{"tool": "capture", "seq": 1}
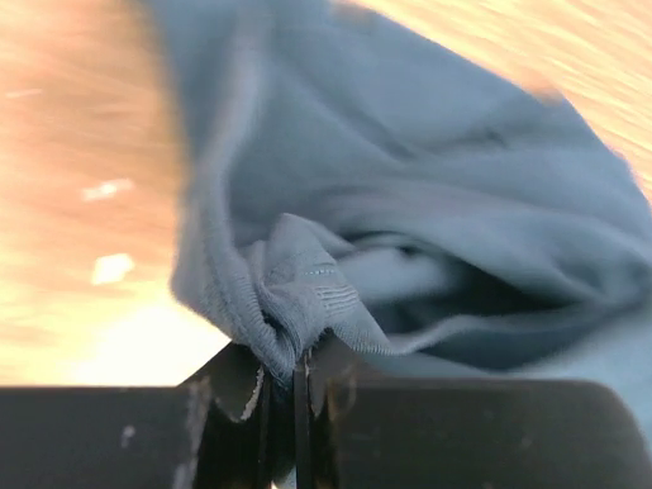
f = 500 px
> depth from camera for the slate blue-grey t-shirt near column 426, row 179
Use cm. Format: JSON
{"estimate_cm": 30.1}
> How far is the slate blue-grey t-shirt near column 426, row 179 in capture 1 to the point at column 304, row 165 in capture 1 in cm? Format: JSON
{"estimate_cm": 7.4}
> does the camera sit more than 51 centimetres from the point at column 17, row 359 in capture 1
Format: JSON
{"estimate": false}
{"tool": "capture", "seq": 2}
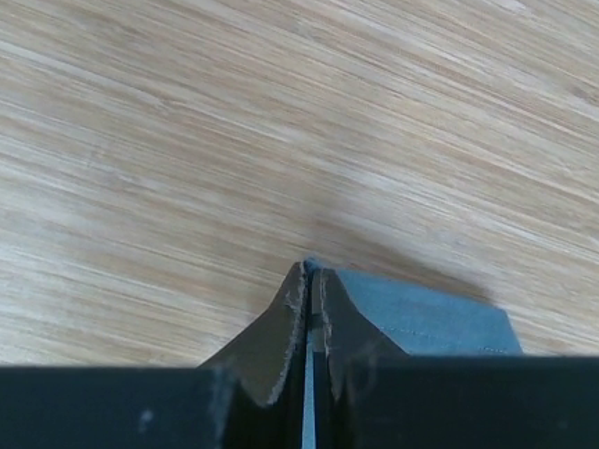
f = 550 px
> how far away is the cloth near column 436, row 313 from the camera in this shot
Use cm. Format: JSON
{"estimate_cm": 20.0}
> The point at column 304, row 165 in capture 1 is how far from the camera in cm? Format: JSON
{"estimate_cm": 28.4}
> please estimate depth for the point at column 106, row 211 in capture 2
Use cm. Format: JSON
{"estimate_cm": 18.2}
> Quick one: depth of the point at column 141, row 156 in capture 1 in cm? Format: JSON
{"estimate_cm": 26.3}
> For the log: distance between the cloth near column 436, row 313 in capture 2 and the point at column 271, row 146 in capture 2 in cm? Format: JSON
{"estimate_cm": 8.6}
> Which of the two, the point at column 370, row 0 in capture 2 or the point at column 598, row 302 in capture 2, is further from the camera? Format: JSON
{"estimate": "point at column 598, row 302 in capture 2"}
